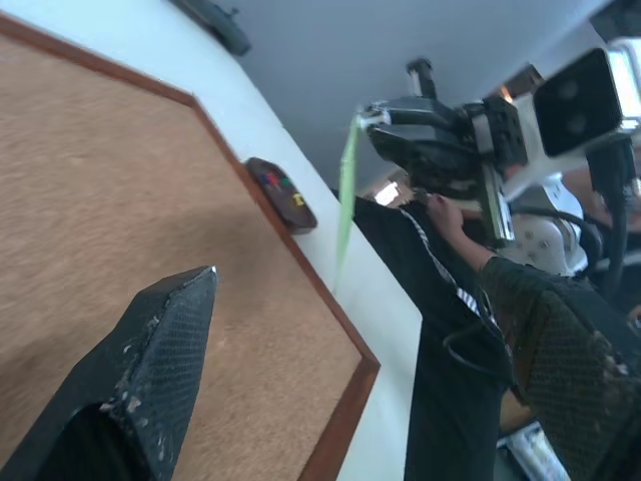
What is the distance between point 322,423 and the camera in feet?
0.702

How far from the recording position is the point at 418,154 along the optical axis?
8.06 inches

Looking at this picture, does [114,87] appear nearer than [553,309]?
No

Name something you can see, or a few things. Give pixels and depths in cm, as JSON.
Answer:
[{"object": "dark tray", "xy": [282, 194], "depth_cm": 40.5}]

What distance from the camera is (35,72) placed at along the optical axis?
20.4cm

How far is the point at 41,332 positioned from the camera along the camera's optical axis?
0.406 ft

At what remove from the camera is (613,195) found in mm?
198

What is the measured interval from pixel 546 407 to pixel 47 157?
20.6 centimetres

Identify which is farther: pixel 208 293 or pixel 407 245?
pixel 407 245

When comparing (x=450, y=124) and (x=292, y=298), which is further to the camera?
(x=292, y=298)

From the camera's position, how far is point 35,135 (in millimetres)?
176

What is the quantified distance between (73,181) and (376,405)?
244mm

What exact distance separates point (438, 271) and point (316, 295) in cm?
63.1

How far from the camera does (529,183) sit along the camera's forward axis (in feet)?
0.760

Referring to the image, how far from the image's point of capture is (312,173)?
673 mm

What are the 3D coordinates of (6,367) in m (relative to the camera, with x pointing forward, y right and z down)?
(0.109, -0.089, 0.035)

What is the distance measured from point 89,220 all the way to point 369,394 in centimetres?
21.0

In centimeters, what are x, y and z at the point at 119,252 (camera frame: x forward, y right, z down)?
(17.3, -8.9, 0.4)
